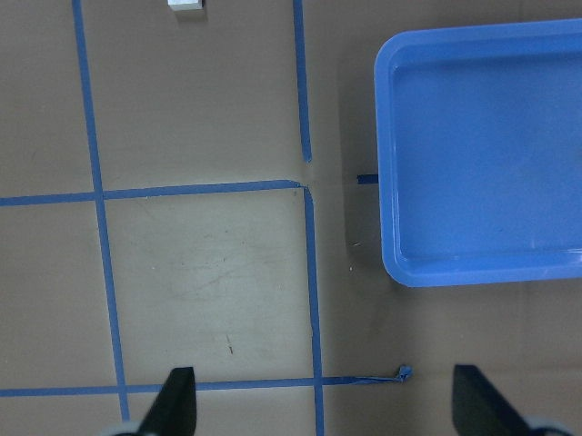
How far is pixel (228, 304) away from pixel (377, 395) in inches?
8.3 inches
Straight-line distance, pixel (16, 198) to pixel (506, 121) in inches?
22.1 inches
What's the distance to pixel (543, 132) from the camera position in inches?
18.1 inches
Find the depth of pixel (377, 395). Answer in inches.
19.9 inches
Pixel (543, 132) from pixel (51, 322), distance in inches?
23.9 inches
